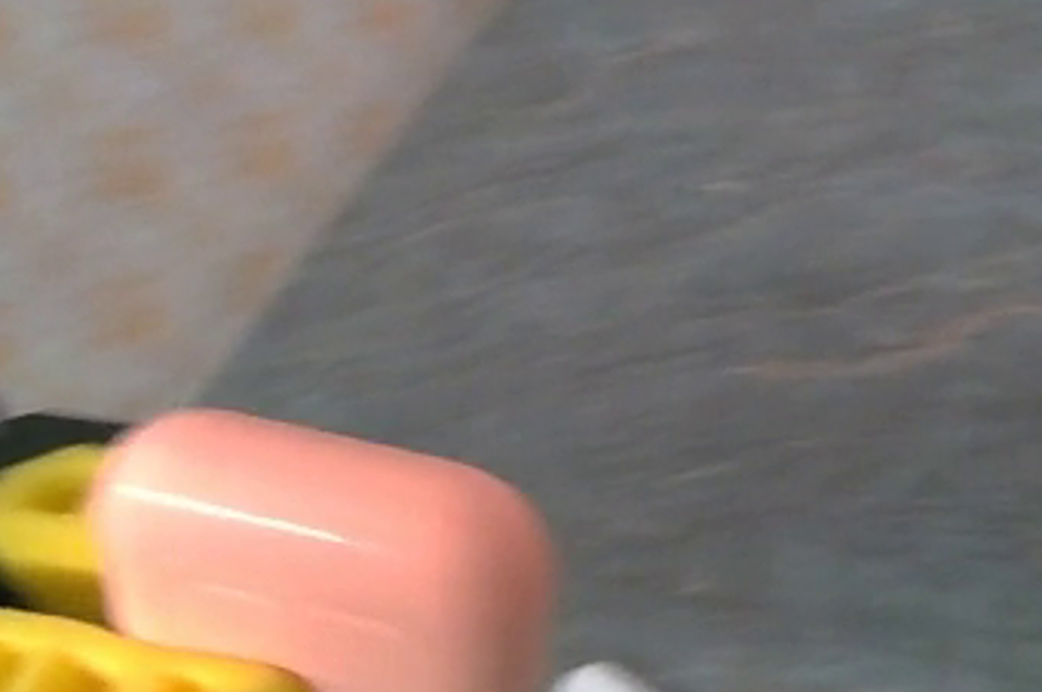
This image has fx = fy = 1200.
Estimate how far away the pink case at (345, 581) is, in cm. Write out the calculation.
Physical size ~ 5.9 cm
Edge pixels: (97, 525), (548, 628)
Size in pixels = sqrt((548 - 97)**2 + (628 - 525)**2) = 463 px
Depth = focal length * physical size / size in pixels = 1200 * 5.9 / 463 = 15.3 cm
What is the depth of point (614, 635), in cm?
47.1
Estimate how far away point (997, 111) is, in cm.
54.3
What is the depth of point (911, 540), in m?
0.433
